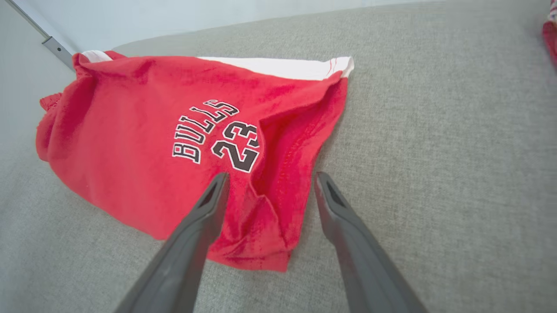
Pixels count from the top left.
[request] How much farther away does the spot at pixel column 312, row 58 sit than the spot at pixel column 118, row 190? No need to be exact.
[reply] 0.05 meters.
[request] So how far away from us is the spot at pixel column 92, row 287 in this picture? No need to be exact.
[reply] 0.14 meters.
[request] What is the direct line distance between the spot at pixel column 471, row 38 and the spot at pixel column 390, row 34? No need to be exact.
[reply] 0.06 meters.
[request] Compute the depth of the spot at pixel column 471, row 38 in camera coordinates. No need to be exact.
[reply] 0.16 meters.
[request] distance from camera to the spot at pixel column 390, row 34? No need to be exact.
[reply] 0.19 meters.
